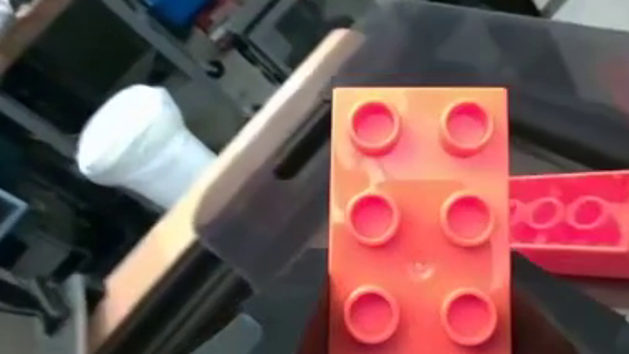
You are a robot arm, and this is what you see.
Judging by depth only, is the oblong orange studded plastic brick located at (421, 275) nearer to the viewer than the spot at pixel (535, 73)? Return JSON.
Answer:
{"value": true}
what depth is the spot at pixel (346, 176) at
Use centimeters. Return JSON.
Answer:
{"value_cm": 9.4}
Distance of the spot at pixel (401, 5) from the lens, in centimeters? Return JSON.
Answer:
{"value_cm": 24.0}
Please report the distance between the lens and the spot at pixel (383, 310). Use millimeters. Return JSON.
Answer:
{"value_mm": 87}
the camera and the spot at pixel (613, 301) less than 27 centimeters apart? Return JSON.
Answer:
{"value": true}
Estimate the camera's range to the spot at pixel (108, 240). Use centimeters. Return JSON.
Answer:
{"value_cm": 241.0}
